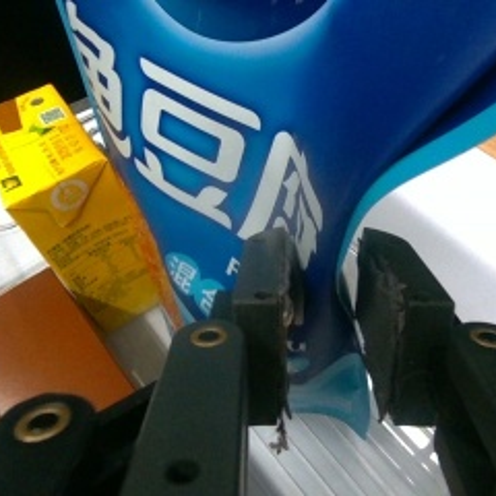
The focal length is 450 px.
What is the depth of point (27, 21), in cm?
108.5
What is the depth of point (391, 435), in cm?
21.4
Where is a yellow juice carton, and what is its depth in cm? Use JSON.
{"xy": [67, 201], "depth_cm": 17.4}
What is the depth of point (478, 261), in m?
0.273
